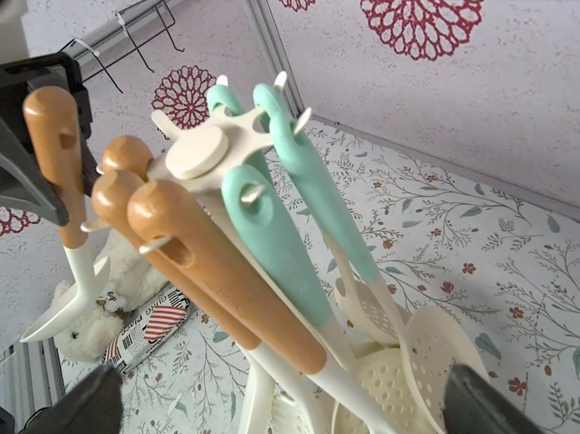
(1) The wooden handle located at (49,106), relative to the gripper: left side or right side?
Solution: Left.
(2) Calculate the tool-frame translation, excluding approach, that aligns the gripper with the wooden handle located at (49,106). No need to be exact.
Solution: Left by 11 centimetres / up by 5 centimetres.
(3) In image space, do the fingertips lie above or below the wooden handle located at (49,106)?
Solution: Below.
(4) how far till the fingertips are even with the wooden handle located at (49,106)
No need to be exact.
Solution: 9 centimetres.
